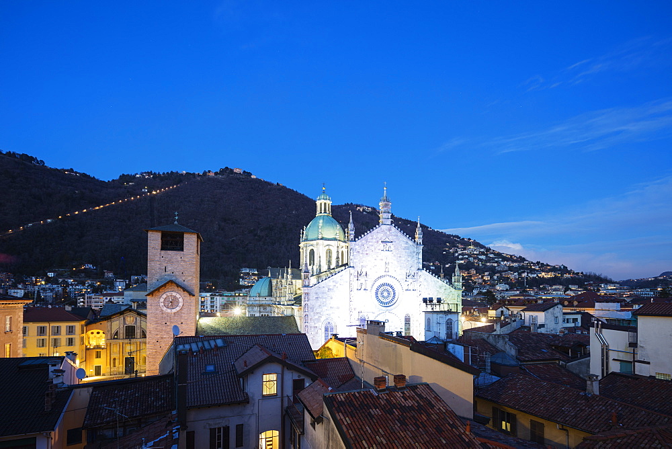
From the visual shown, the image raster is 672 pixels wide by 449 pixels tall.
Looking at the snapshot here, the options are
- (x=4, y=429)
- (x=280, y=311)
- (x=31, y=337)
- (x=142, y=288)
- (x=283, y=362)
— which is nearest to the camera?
(x=4, y=429)

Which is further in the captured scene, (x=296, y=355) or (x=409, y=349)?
(x=296, y=355)

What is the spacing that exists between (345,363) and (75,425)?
1320 cm

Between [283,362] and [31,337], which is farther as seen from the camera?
[31,337]

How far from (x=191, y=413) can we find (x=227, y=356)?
4246mm

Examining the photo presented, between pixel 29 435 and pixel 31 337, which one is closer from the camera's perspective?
pixel 29 435

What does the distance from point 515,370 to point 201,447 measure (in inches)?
683

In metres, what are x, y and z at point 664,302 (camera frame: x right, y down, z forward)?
(18.69, 4.42, 24.34)

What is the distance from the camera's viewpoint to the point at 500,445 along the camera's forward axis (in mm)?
13055

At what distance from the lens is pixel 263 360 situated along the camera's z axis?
19.7 meters

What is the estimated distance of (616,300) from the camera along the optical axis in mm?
61062

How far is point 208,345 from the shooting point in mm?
23531

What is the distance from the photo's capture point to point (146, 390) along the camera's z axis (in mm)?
20266

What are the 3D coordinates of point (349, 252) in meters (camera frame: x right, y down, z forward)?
(1.64, 3.31, 50.81)

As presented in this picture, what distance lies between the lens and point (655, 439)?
39.5 ft

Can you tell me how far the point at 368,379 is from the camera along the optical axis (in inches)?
876

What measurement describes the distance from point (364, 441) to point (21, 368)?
16.1 m

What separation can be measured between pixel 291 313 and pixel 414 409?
157 feet

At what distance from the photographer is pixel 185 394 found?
17.9 m

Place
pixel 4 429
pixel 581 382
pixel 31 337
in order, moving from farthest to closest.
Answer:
pixel 31 337 > pixel 581 382 > pixel 4 429

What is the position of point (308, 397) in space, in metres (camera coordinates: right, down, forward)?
(-1.02, 6.49, 16.03)

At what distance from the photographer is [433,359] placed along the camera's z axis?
1744 cm

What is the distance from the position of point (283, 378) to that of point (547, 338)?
23349mm
